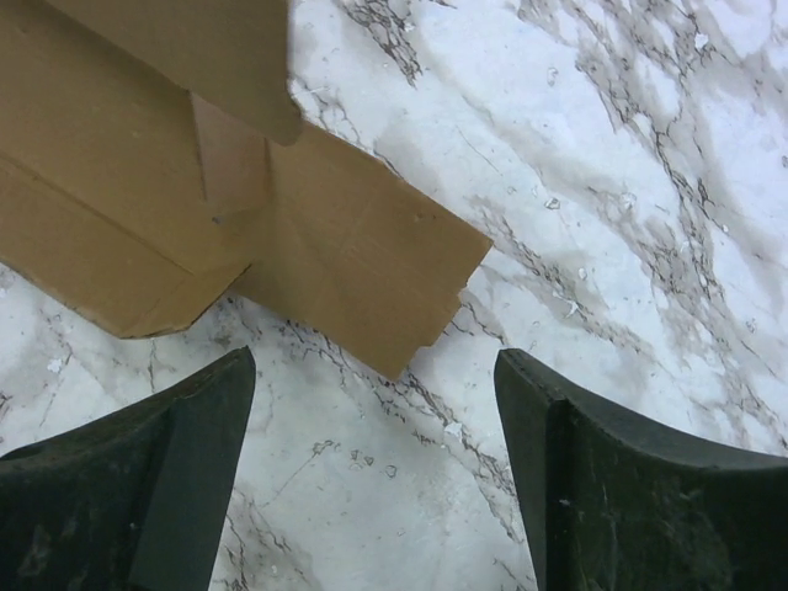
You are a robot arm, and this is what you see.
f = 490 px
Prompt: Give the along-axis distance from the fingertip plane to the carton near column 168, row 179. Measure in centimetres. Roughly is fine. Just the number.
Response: 9

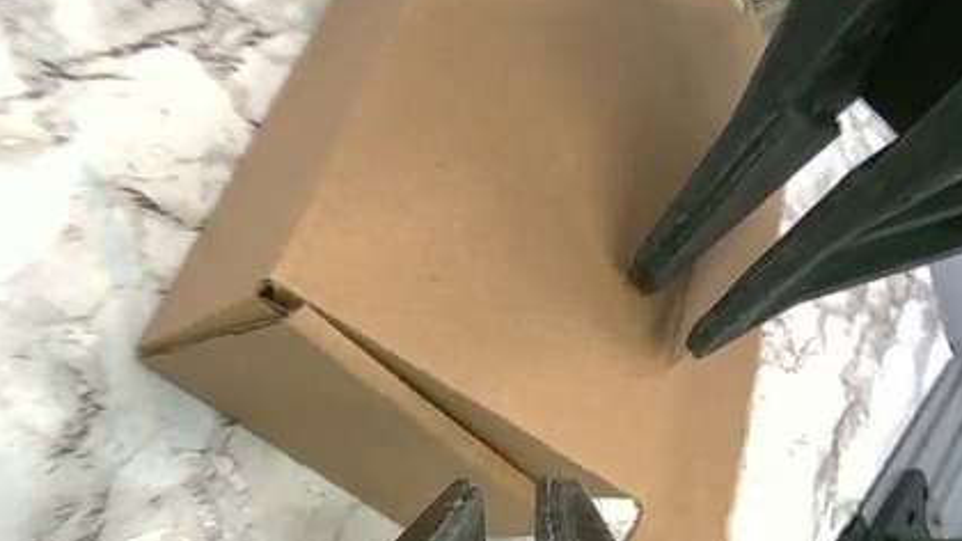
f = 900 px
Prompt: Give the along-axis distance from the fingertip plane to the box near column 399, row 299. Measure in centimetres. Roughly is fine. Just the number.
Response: 4

